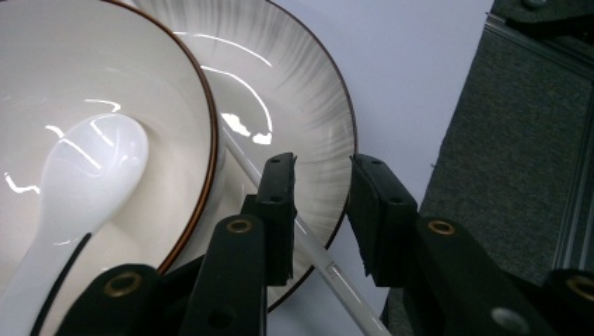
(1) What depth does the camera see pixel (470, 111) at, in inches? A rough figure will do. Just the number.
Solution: 42
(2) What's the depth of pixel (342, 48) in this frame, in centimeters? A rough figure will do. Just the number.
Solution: 28
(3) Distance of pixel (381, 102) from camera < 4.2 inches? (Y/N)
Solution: N
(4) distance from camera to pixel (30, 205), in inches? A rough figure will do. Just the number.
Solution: 7
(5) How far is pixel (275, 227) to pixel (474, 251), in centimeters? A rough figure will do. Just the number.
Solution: 4
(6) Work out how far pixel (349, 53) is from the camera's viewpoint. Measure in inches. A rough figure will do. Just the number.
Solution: 11
